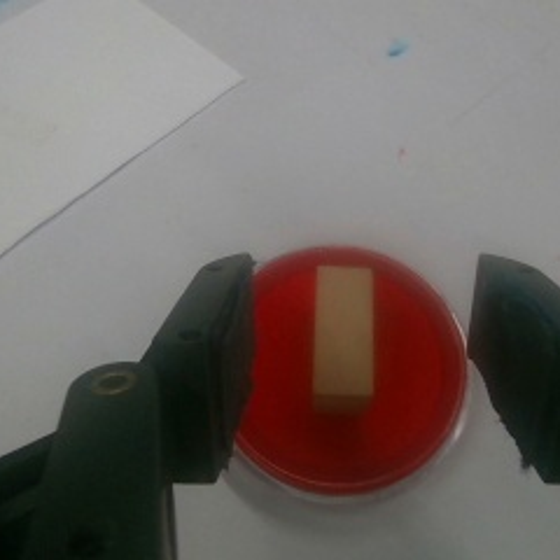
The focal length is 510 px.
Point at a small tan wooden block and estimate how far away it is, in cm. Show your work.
Location: (344, 339)
Edges: (313, 339), (374, 339)
Span in the image = 374 − 313 = 61 px
Actual span ≈ 1.5 cm
Depth = focal length × actual span / span in the image = 510 × 1.5 / 61 = 12.5 cm
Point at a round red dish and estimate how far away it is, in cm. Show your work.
Location: (414, 362)
Edges: (341, 494), (370, 253)
Span in the image = √((370 − 341)² + (494 − 253)²) = 243 px
Actual span ≈ 7.3 cm
Depth = focal length × actual span / span in the image = 510 × 7.3 / 243 = 15.3 cm
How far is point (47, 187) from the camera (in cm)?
19.1
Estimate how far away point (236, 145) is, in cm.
20.3
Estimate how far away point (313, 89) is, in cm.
21.9
